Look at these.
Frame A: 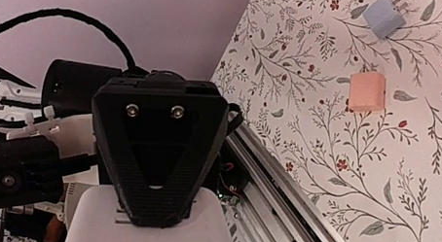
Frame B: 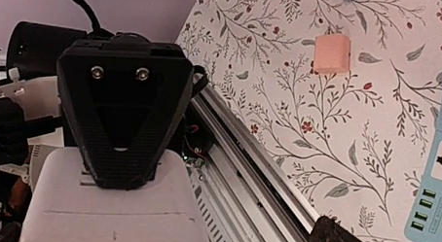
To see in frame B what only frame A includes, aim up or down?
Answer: up
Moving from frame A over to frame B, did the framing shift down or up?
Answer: down
